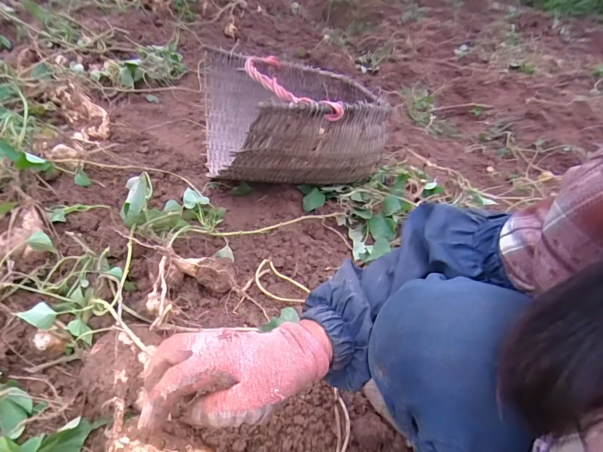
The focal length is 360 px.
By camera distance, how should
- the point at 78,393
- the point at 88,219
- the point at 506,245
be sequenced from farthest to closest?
1. the point at 88,219
2. the point at 78,393
3. the point at 506,245

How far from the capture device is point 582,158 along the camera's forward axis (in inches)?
68.00

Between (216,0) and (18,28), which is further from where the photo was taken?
(216,0)

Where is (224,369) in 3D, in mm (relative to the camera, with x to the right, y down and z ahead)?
(-60, 110, 272)

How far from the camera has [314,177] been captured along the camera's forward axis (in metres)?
0.81

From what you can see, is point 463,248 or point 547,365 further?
point 463,248

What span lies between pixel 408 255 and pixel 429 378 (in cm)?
13.7

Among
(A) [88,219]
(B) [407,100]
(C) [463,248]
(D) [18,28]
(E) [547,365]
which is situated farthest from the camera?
(B) [407,100]

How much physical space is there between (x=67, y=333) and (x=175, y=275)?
0.19 meters

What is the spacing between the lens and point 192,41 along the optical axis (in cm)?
150.0

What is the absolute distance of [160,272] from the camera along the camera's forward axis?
596 mm

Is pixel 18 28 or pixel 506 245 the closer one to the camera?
pixel 506 245

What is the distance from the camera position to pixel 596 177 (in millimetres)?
212

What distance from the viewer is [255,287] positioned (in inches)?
26.18

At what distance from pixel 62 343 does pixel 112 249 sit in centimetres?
19.6

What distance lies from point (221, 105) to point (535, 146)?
155.7 centimetres

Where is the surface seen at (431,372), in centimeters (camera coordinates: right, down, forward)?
(8.0, 9.2, 23.4)

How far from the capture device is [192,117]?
1126mm

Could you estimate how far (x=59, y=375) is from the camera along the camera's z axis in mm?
494

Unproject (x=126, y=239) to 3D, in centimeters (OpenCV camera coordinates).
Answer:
(-32.4, 2.6, 63.8)

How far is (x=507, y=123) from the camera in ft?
6.48

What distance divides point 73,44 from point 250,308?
1.18 m

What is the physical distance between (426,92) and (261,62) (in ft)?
5.32
